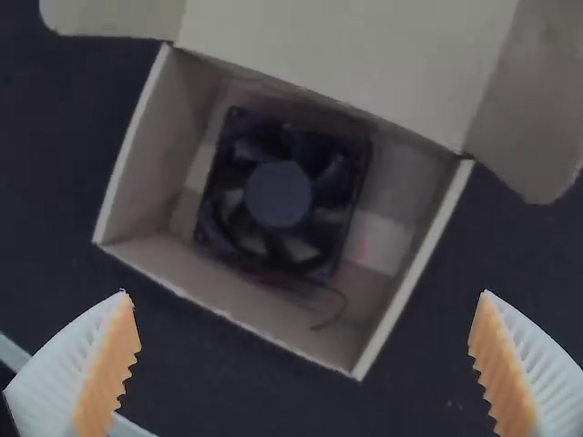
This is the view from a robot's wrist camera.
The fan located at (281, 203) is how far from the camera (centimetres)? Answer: 30.4
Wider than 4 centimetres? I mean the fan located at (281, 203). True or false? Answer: true
